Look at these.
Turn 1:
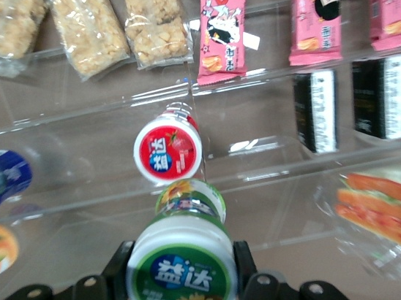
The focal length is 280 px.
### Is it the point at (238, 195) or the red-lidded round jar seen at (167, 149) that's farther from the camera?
The point at (238, 195)

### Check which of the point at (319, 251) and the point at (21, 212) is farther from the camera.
The point at (319, 251)

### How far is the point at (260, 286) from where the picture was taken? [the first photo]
10.0 centimetres

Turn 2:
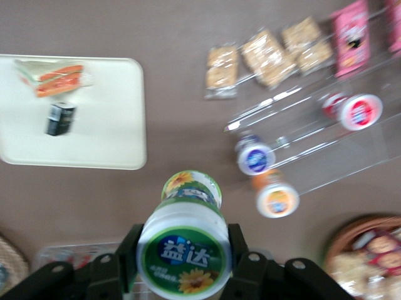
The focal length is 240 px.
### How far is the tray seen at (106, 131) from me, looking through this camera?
58.7 centimetres

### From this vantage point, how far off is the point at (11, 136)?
60.0 centimetres

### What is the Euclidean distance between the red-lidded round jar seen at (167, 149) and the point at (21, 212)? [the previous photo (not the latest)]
19.0 centimetres

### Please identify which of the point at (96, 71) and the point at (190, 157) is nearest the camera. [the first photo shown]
The point at (190, 157)

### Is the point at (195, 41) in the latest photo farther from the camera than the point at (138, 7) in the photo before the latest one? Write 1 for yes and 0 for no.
1

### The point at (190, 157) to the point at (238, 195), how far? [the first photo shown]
20.3 centimetres

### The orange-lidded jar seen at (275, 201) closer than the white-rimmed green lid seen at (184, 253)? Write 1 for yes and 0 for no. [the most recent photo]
0

